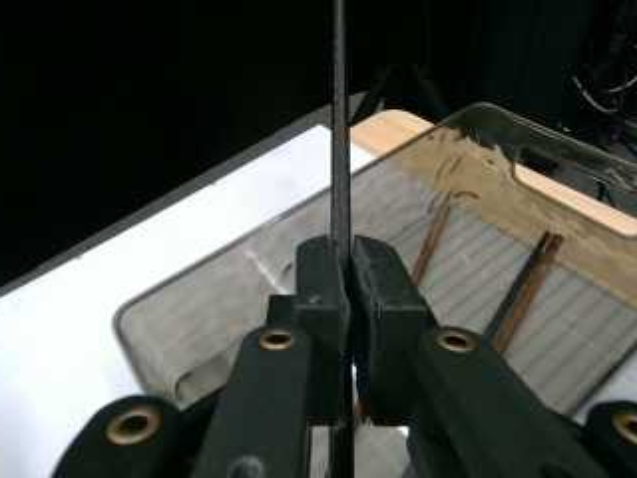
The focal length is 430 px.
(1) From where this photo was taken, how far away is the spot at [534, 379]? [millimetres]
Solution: around 236 millimetres
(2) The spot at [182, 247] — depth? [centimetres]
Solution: around 33.1 centimetres
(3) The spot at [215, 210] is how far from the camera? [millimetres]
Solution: around 357 millimetres
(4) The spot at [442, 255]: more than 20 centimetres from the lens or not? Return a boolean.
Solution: true
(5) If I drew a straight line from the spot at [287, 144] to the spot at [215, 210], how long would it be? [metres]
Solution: around 0.101 metres
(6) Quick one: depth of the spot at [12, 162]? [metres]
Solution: around 0.514 metres
